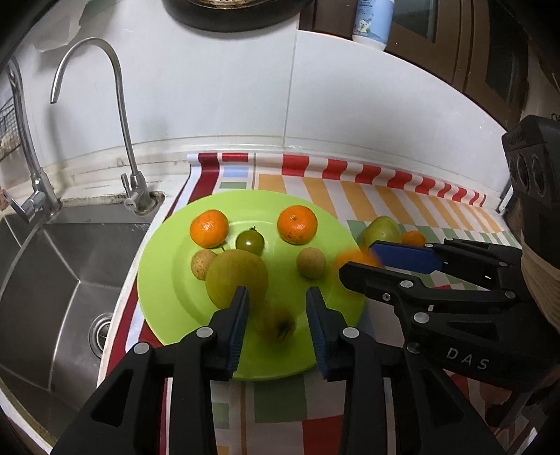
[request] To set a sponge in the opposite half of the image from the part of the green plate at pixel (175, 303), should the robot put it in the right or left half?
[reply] right
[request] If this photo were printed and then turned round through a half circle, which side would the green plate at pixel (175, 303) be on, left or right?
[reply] right
